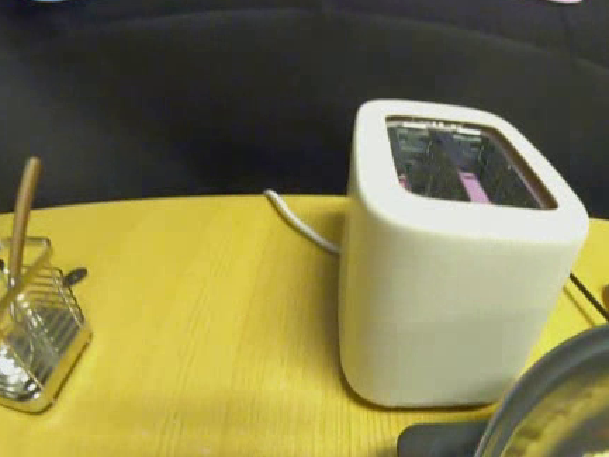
The point at (x=341, y=428) sits 10.5 in from the camera.
The actual distance between the point at (x=547, y=245) and the point at (x=341, y=428) is close to 7.3 in.
The depth of the point at (x=508, y=355) is 9.6 in.
From the look of it, the point at (x=148, y=336) is 13.9 in from the camera.
The camera is separated from the point at (x=400, y=207) by 8.2 in.
Of the pair the point at (x=547, y=245) and the point at (x=113, y=111), the one farther out is the point at (x=113, y=111).
